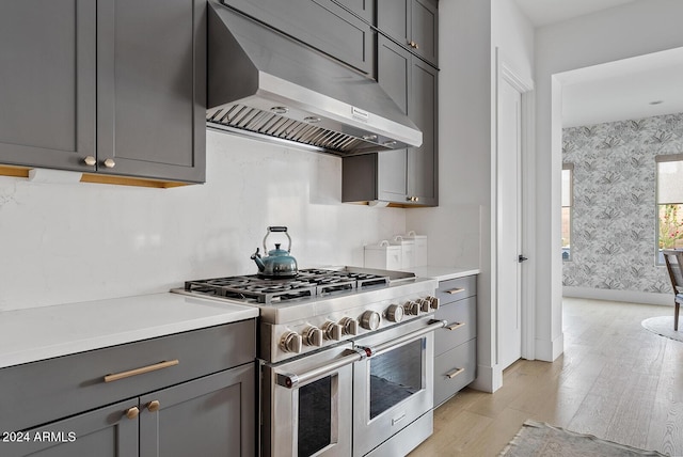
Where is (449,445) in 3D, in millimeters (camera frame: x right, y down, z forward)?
(577, 1157, 2285)

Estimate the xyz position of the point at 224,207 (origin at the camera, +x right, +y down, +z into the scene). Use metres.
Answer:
(-0.59, -0.10, 2.16)

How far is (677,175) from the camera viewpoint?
265 inches

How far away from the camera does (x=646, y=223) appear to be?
6.98 m

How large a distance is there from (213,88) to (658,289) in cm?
762

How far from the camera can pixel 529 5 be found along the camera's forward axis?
141 inches

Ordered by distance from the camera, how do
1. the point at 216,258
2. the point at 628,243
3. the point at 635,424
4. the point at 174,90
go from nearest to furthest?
the point at 174,90 < the point at 216,258 < the point at 635,424 < the point at 628,243

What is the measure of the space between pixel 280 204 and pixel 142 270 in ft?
2.79

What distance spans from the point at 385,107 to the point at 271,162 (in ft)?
2.33

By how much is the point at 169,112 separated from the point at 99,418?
1049 mm

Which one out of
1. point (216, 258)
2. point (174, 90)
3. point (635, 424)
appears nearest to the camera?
point (174, 90)

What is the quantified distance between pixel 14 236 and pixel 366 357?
139cm

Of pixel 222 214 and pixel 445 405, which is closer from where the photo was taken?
pixel 222 214

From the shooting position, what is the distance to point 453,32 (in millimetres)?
3248

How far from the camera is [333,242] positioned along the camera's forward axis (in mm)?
2814

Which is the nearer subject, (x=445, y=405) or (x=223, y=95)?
(x=223, y=95)

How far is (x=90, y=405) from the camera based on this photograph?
3.61 ft

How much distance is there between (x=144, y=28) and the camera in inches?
60.4

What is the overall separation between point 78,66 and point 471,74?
2607 mm

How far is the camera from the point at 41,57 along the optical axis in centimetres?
128

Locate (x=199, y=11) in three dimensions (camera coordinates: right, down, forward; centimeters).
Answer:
(-57, -86, 170)

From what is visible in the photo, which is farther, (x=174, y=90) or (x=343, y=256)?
(x=343, y=256)

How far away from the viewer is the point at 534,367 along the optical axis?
3609mm
